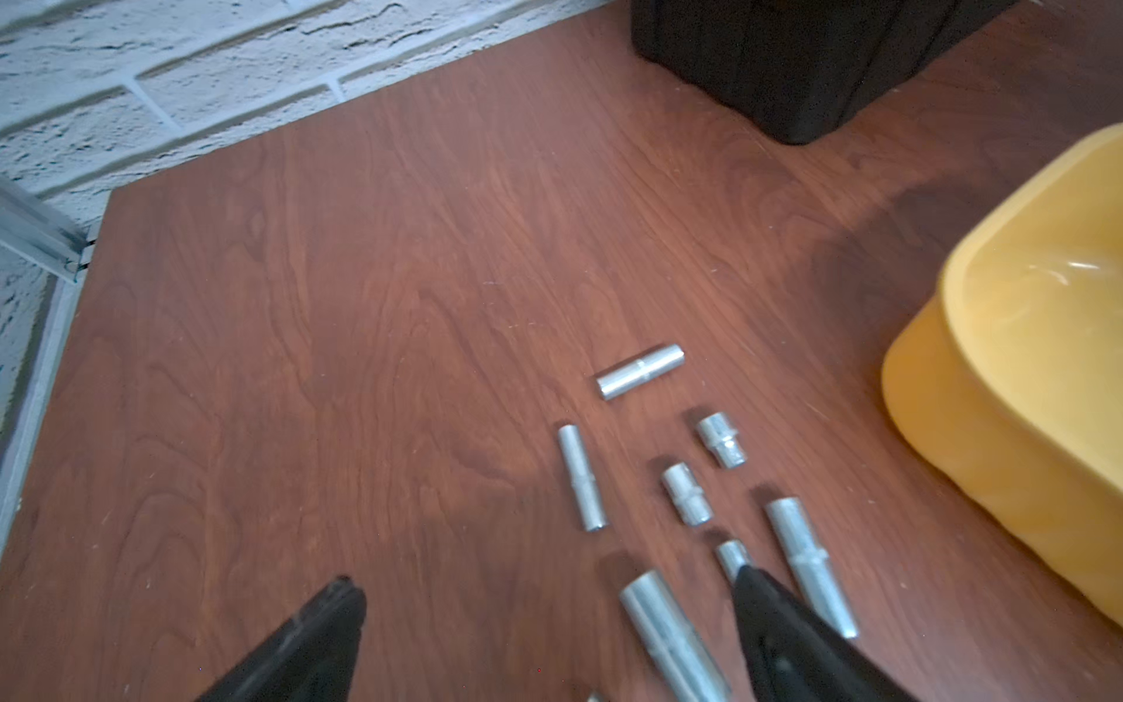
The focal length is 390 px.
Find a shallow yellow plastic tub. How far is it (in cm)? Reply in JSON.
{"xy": [984, 359], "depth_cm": 12.5}
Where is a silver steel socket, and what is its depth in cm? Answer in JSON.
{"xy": [680, 484], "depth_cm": 17.6}
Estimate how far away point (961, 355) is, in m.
0.128
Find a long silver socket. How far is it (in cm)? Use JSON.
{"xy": [672, 642], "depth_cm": 14.7}
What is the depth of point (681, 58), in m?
0.310
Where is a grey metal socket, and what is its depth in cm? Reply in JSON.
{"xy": [645, 369], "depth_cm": 20.4}
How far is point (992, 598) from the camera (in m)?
0.152
